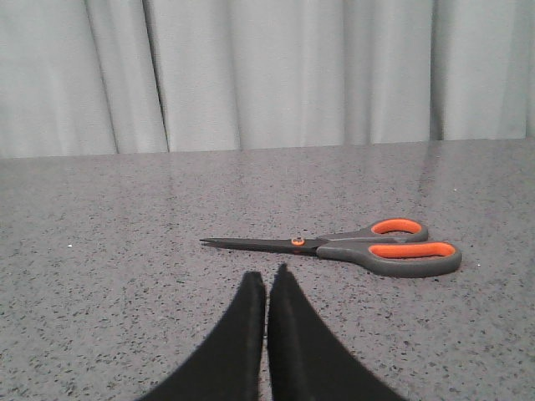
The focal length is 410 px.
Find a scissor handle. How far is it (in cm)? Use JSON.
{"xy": [385, 259], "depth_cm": 29.9}
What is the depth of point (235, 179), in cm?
49.2
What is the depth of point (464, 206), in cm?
40.7
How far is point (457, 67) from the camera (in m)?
0.608
